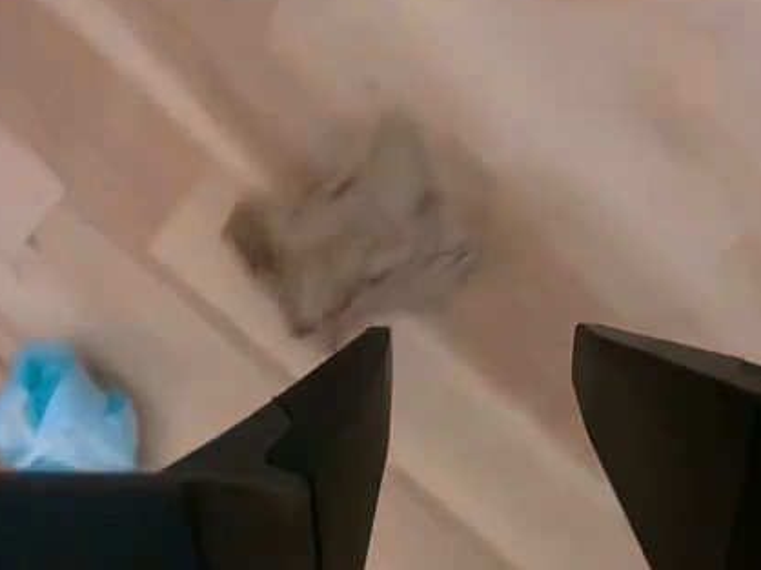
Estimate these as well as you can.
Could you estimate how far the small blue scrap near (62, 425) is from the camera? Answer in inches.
roughly 7.9 inches
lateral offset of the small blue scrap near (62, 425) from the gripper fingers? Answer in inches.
5.4 inches to the left
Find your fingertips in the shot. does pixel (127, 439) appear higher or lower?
lower
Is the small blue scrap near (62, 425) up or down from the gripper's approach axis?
down
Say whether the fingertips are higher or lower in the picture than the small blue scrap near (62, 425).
higher
